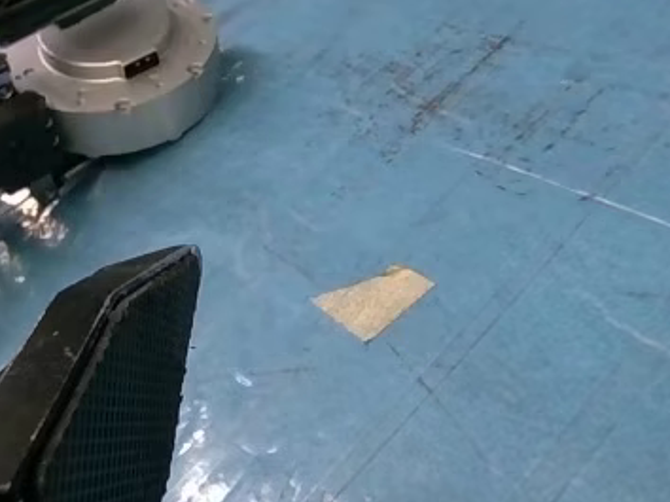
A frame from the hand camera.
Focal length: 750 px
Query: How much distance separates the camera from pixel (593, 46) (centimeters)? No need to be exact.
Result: 25 centimeters.
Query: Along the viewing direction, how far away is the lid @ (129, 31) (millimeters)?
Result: 313 millimeters.
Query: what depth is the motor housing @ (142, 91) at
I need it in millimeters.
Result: 306 millimeters.
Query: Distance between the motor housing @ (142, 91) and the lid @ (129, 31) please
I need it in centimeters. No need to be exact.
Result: 3 centimeters.
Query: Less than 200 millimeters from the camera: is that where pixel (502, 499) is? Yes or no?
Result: Yes.
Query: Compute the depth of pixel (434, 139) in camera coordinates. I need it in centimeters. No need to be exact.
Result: 25 centimeters.
